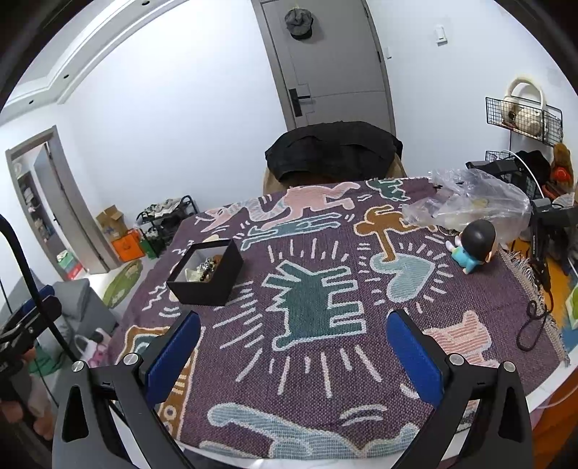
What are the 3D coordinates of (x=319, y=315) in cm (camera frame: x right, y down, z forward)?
(3.8, 9.5, 30.3)

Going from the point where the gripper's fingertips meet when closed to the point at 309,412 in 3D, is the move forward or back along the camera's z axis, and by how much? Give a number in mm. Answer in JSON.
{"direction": "forward", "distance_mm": 66}

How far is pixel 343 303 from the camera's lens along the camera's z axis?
30.9cm

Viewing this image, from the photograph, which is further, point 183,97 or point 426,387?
point 183,97

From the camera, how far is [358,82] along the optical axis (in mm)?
1325

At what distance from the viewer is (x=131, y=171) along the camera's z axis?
1.740 m

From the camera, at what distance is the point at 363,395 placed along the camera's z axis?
0.646 feet

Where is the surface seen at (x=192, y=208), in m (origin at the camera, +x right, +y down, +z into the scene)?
(-0.951, -0.382, 1.949)

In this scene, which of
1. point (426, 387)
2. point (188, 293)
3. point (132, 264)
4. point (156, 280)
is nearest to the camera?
point (426, 387)

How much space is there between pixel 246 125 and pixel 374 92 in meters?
1.071

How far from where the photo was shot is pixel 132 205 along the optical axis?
6.470 ft

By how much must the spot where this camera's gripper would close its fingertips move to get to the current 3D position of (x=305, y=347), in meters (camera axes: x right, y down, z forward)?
(0.015, 0.091, 0.138)

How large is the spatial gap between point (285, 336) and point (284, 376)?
0.061 m

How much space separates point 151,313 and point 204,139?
1.704m

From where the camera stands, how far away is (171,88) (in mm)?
1317

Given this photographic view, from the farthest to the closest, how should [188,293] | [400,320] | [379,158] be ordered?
1. [379,158]
2. [188,293]
3. [400,320]

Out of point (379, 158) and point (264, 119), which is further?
point (264, 119)

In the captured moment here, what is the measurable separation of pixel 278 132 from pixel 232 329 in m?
1.675

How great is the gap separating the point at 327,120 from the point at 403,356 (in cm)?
180.8

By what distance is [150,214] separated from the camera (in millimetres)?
1777

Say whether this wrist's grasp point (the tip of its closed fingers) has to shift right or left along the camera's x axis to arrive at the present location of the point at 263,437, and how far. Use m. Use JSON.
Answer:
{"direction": "left", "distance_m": 0.034}

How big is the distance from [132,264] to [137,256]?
4.82 inches

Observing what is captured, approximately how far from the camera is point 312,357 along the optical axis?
0.254 meters

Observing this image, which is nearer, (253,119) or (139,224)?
(253,119)

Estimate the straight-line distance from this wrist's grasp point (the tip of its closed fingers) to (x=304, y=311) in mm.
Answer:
195

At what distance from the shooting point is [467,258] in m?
0.272

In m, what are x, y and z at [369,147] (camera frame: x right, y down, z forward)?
(0.259, -0.342, 0.666)
